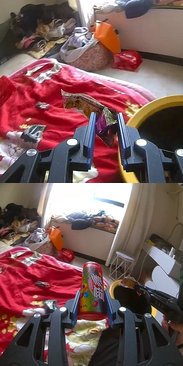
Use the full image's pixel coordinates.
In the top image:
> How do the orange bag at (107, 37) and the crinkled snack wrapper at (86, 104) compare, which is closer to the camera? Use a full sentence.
Weighing the orange bag at (107, 37) against the crinkled snack wrapper at (86, 104) for camera distance, the nearer is the crinkled snack wrapper.
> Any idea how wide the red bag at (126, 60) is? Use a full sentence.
The red bag at (126, 60) measures 361 millimeters across.
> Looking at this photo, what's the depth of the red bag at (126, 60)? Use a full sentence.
The distance from the camera to the red bag at (126, 60) is 1509 millimeters.
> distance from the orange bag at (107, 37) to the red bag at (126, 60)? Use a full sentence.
As the crow flies, the orange bag at (107, 37) to the red bag at (126, 60) is 359 millimeters.
